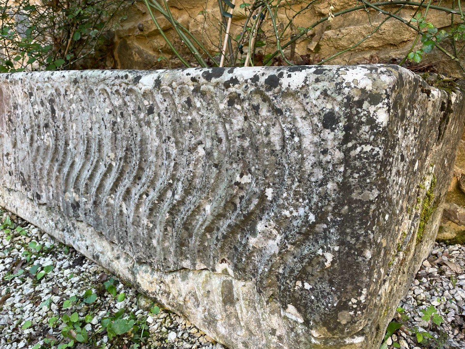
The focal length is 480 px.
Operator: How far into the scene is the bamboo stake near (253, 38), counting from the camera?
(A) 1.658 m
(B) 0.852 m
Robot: (A) 1.658 m
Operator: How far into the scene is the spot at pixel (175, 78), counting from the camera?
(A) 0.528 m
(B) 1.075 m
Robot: (B) 1.075 m
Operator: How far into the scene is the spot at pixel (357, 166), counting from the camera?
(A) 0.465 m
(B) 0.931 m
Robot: (B) 0.931 m
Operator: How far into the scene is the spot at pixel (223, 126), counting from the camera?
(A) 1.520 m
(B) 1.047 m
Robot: (B) 1.047 m
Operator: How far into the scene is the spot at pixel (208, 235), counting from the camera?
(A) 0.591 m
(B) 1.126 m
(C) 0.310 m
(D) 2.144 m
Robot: (B) 1.126 m
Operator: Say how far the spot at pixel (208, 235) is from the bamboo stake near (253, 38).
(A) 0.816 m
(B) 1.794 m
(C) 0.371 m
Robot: (A) 0.816 m
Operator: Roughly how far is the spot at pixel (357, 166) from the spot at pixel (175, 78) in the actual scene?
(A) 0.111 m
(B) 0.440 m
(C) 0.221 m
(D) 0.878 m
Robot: (B) 0.440 m
